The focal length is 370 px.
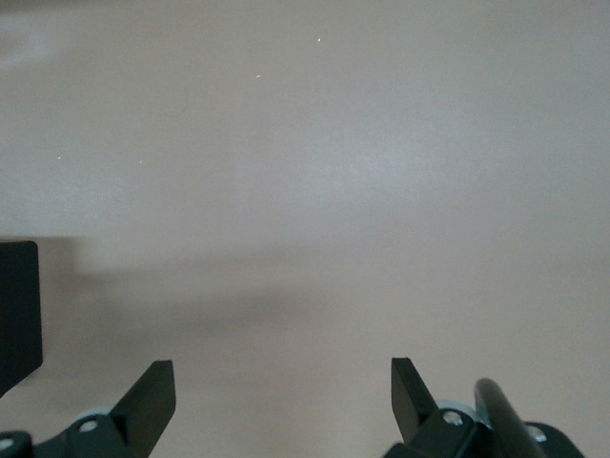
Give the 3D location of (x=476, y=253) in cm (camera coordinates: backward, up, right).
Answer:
(-61.5, -3.8, 28.2)

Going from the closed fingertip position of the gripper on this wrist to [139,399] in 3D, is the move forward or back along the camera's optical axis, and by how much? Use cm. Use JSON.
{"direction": "back", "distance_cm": 4.4}

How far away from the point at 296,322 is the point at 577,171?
52.7cm

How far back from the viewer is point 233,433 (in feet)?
2.13

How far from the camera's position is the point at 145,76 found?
603 mm

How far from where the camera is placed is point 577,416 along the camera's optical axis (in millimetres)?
634

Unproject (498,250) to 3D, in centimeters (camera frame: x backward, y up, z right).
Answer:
(-61.3, -3.3, 32.0)

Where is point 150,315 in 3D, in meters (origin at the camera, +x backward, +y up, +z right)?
(-0.636, -0.147, -0.273)

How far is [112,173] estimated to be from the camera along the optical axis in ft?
2.03

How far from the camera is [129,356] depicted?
2.110 ft

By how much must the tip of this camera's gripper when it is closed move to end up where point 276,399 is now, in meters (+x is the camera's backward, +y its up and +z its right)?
(-0.480, -0.236, -0.043)

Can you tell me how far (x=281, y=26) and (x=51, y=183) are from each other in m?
0.47

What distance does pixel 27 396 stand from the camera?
0.65 metres

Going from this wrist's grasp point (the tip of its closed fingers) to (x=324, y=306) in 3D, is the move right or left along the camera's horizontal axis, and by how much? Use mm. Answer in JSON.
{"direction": "right", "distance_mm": 40}

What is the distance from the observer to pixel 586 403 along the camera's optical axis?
631 mm

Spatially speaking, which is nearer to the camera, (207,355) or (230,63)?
(230,63)

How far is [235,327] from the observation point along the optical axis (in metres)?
0.63

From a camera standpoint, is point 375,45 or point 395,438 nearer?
point 375,45

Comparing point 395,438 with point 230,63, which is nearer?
point 230,63

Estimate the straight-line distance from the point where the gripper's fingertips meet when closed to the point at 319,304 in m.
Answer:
0.47

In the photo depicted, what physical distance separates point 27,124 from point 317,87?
491 millimetres

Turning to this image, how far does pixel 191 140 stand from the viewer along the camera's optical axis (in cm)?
61.0

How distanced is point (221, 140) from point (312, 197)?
17.7cm

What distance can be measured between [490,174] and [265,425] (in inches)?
22.72

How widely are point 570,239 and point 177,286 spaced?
2.185ft
